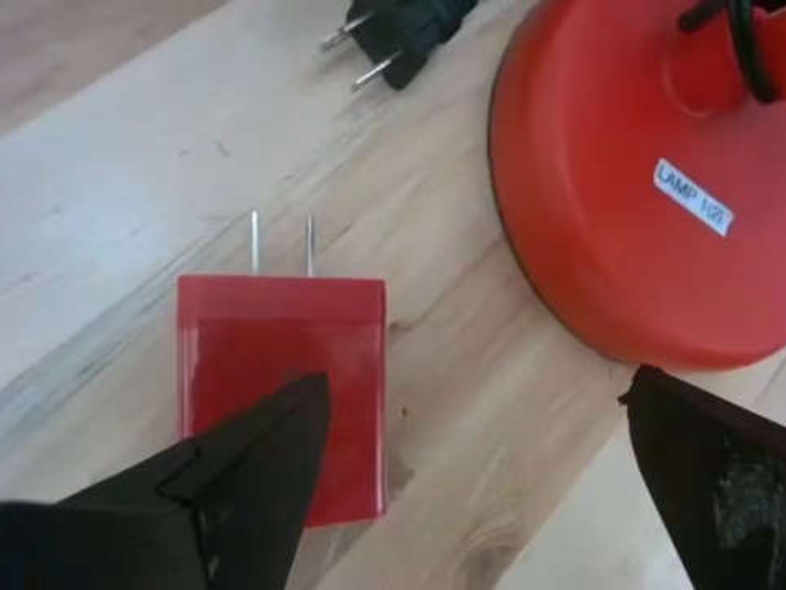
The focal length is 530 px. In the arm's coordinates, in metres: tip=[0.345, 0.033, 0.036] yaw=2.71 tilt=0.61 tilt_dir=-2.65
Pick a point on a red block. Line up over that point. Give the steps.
Red block: pixel (272, 328)
Spot straight below the gripper: (404, 385)
Gap right in the picture: about -0.039 m
Gap up in the picture: about 0.014 m
Picture right, in the arm's axes = (cos(yaw), sin(yaw)) = (cos(2.71), sin(2.71)) = (-0.908, 0.418)
Picture up, in the arm's axes = (-sin(yaw), cos(yaw)) = (-0.418, -0.908)
Move = gap right * picture right + gap up * picture up = -0.039 * (-0.908, 0.418) + 0.014 * (-0.418, -0.908) = (0.030, -0.029) m
Target = tip + move = (0.345, 0.033) + (0.030, -0.029) = (0.375, 0.004) m
Distance to move = sqrt(0.030^2 + (-0.029)^2) = 0.042 m
Lined up before the move (within 0.02 m)? 0.042 >= 0.02, so no
